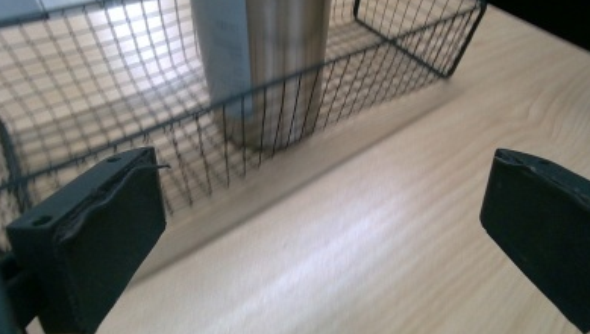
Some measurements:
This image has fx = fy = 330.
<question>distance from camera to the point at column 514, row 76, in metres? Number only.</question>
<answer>0.338</answer>
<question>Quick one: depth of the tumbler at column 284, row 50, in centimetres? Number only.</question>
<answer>19.6</answer>
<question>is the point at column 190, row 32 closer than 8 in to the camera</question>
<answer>no</answer>
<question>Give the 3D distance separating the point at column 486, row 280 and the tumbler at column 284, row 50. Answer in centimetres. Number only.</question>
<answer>18.5</answer>
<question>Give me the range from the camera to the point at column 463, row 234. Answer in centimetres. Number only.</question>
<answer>21.6</answer>
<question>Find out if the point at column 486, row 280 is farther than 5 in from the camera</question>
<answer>yes</answer>
